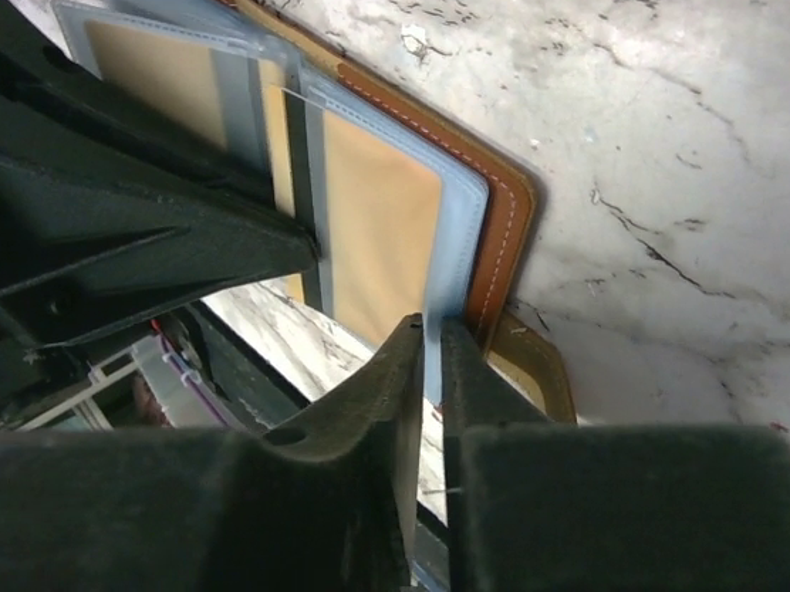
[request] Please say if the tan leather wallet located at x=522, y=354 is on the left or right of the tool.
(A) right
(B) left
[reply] (A)
